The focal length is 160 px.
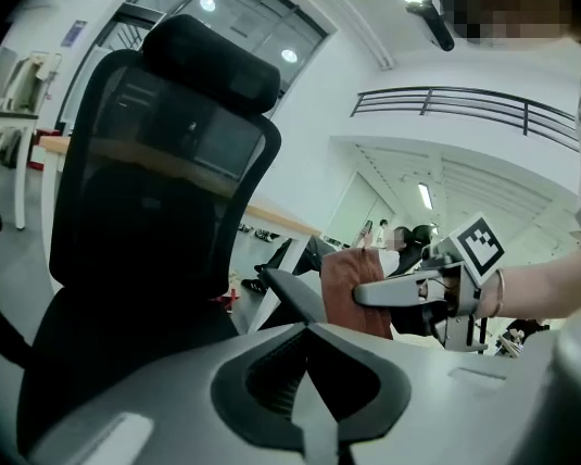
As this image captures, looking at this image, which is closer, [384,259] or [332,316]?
[332,316]

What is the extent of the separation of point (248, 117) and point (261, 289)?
1.242 metres

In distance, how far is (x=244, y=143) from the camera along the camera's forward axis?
0.405m

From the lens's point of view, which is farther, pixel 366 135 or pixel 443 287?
pixel 366 135

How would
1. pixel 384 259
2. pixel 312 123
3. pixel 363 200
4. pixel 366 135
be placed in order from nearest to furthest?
1. pixel 384 259
2. pixel 366 135
3. pixel 312 123
4. pixel 363 200

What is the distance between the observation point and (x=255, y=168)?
0.440 meters

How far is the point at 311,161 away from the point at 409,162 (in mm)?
1964

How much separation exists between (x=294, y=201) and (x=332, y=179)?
1.032 metres

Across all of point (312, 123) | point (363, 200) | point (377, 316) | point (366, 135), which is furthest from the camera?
point (363, 200)

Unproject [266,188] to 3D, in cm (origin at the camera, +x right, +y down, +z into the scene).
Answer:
(-43.2, -79.2, 292.6)

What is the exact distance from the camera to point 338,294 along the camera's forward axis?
0.630ft

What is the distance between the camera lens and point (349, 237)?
459.9 centimetres

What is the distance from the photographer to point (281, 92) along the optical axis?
2525 mm

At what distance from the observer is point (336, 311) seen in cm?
19.0

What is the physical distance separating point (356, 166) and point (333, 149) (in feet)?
2.768

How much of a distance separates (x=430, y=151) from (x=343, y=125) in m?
1.768

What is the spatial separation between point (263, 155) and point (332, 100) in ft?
11.211

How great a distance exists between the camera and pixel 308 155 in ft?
9.940

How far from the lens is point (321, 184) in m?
3.420

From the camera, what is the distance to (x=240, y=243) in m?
2.210

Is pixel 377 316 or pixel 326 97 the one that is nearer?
pixel 377 316

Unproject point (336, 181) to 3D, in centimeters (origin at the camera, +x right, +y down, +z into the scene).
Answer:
(101.6, -115.6, 356.9)

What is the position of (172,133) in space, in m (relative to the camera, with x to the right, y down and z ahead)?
(-0.262, -0.220, 0.297)
